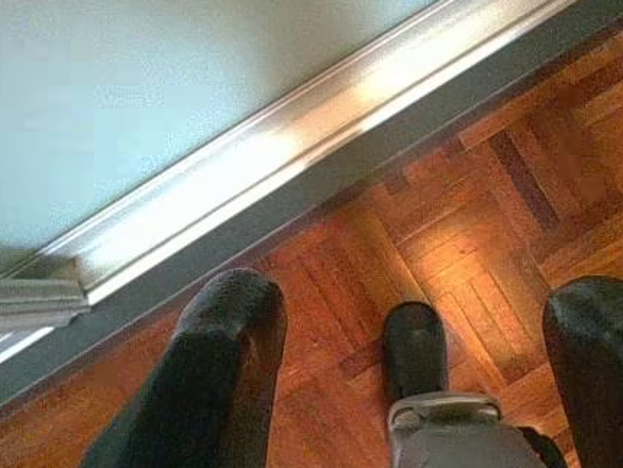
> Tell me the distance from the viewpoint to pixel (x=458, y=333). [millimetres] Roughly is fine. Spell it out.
Six hundred forty millimetres
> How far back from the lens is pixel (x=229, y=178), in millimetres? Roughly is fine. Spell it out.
Five hundred eighty-seven millimetres
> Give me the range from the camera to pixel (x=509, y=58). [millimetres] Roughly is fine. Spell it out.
Five hundred sixty-seven millimetres
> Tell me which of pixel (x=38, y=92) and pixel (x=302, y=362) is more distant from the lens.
Pixel (x=302, y=362)
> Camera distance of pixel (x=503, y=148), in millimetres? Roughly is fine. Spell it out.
Six hundred forty-six millimetres
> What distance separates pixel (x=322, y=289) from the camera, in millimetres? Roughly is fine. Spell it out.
Six hundred fifty-nine millimetres
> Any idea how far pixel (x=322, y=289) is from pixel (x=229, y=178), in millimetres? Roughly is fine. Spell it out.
One hundred sixty-two millimetres
